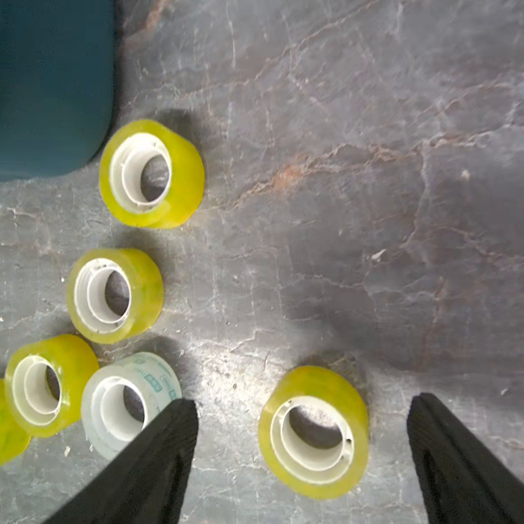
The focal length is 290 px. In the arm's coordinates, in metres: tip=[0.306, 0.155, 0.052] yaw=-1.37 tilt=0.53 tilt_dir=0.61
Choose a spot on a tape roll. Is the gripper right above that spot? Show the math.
Tape roll: at (322, 474)
Going straight down, the gripper lands at: (322, 380)
Gap right in the picture ≈ 0.000 m
Gap up in the picture ≈ -0.037 m
Picture right, in the arm's axes = (cos(yaw), sin(yaw)) = (cos(-1.37), sin(-1.37)) = (0.199, -0.980)
Picture up, in the arm's axes = (-sin(yaw), cos(yaw)) = (0.980, 0.199)
Move = gap right · picture right + gap up · picture up = 0.000 · (0.199, -0.980) + (-0.037) · (0.980, 0.199) = (-0.036, -0.007) m
Goal = tip + move = (0.306, 0.155) + (-0.036, -0.007) = (0.270, 0.148) m
Length of the move = √((-0.036)² + (-0.007)²) = 0.037 m
Lined up (within 0.02 m)? 0.037 ≥ 0.02, so no
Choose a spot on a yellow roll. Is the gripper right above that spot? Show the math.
Yellow roll: at (144, 140)
Going straight down, the gripper lands at: (322, 380)
Gap right in the picture ≈ -0.089 m
Gap up in the picture ≈ 0.104 m
Picture right, in the arm's axes = (cos(yaw), sin(yaw)) = (cos(-1.37), sin(-1.37)) = (0.199, -0.980)
Picture up, in the arm's axes = (-sin(yaw), cos(yaw)) = (0.980, 0.199)
Move = gap right · picture right + gap up · picture up = -0.089 · (0.199, -0.980) + 0.104 · (0.980, 0.199) = (0.084, 0.108) m
Goal = tip + move = (0.306, 0.155) + (0.084, 0.108) = (0.390, 0.263) m
Length of the move = √(0.084² + 0.108²) = 0.137 m
Lined up (within 0.02 m)? 0.137 ≥ 0.02, so no
